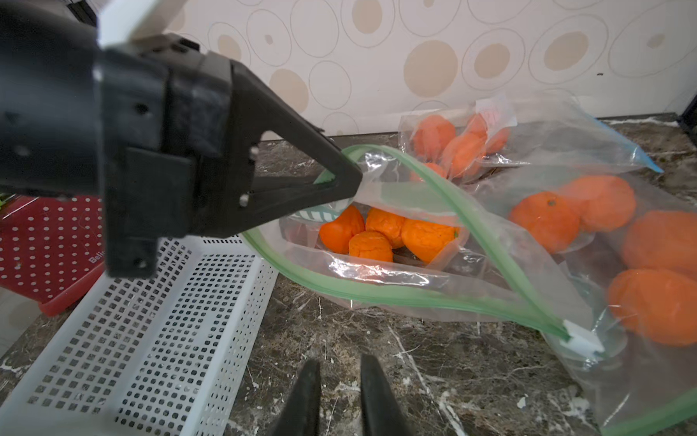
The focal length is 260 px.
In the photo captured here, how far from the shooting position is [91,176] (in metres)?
0.082

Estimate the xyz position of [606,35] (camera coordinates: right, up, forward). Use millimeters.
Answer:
(413, 273, 435)

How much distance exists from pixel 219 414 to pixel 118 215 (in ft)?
1.002

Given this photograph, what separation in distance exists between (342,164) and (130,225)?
3.61 inches

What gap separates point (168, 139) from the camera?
0.230 ft

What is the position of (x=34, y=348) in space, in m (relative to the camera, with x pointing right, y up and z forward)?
(-0.583, -0.225, 0.461)

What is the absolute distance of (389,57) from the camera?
54.3 cm

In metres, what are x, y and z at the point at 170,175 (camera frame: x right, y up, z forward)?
(-0.051, 0.011, 0.073)

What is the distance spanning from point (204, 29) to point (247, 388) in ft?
2.260

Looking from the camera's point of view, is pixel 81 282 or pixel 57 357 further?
pixel 81 282

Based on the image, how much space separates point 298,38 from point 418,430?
65.7cm

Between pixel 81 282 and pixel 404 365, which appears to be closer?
pixel 404 365

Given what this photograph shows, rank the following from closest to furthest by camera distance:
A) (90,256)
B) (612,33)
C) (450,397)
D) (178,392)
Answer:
(450,397), (178,392), (612,33), (90,256)

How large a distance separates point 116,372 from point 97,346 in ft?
0.149

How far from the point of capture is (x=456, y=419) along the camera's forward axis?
0.883 feet

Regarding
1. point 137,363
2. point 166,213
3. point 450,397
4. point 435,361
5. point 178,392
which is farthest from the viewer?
point 137,363

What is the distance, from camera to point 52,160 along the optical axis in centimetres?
7.6

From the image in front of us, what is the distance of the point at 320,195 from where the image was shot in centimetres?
14.0

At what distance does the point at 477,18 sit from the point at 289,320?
0.562 m

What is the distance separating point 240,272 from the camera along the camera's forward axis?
455 millimetres

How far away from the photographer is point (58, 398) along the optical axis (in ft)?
1.032

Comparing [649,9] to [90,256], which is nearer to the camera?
[649,9]

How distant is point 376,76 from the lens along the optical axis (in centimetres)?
57.7
